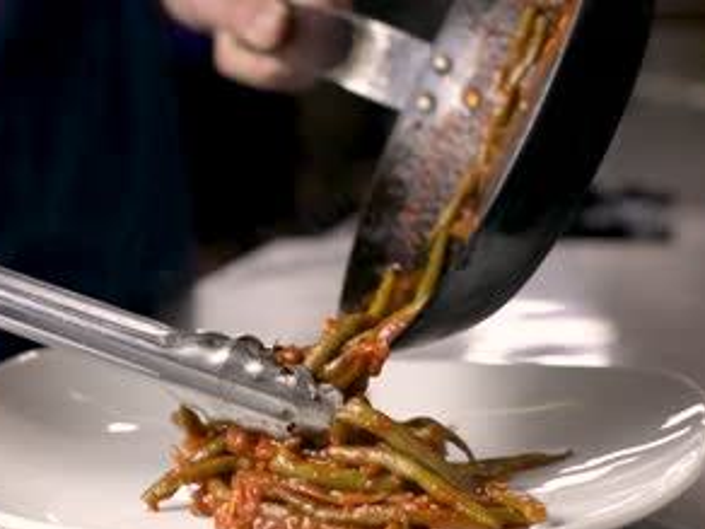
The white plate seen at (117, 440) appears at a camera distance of 1063 mm.
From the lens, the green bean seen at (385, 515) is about 897 mm away.
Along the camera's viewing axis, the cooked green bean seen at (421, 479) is 911 mm out.
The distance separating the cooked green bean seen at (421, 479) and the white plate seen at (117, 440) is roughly 192 mm.
